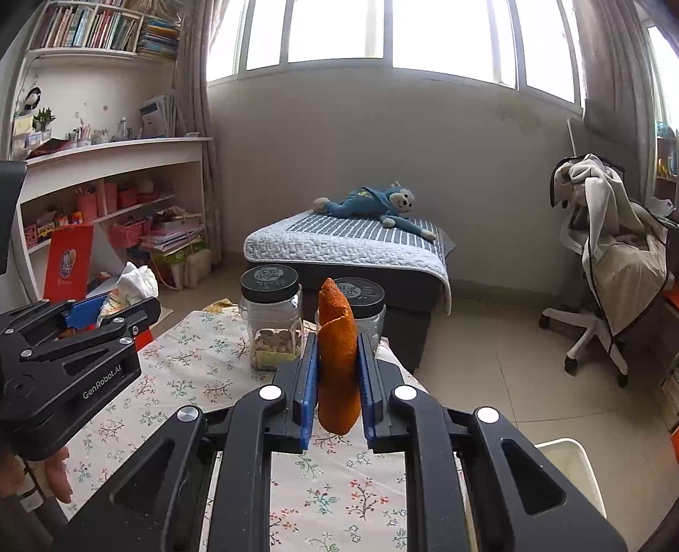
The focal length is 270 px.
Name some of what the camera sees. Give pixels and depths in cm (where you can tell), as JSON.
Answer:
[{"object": "draped office chair", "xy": [602, 261]}, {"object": "orange peel", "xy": [337, 357], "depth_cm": 10.2}, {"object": "wrapper", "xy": [125, 292], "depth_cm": 13.8}]

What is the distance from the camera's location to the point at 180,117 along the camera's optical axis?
1044 mm

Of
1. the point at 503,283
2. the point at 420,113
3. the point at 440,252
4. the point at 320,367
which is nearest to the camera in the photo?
the point at 320,367

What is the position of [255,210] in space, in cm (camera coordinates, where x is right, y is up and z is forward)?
(-43.8, 33.9, 133.3)

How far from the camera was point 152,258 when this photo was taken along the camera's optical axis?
1104 mm

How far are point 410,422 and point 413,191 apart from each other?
1180 millimetres

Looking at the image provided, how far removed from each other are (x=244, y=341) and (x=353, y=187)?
2.947ft

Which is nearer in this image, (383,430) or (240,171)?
(383,430)

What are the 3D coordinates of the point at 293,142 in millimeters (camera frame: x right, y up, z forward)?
(-216, 629, 1153)

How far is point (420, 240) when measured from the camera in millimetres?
740

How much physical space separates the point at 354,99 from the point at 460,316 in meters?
1.069

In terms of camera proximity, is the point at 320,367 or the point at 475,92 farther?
the point at 475,92

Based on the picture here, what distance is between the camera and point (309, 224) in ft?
2.795

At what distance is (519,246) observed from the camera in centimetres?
109.0

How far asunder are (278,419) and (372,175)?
3.897 feet

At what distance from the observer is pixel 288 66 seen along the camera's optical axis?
1.001m

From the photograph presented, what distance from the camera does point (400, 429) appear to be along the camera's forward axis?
0.216ft

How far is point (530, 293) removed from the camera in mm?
1147
